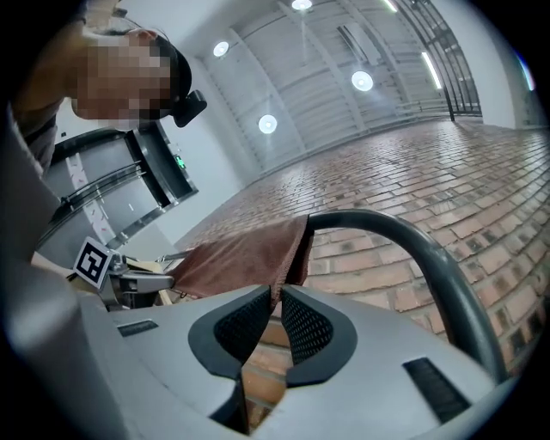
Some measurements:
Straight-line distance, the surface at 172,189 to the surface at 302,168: 8 feet.
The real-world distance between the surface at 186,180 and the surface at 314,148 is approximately 12 feet.
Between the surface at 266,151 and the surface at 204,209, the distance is 9 feet.
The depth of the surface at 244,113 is 11 feet.
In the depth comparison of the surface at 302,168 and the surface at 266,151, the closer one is the surface at 302,168.
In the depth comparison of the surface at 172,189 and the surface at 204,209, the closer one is the surface at 172,189.
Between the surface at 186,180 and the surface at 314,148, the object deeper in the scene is the surface at 314,148.
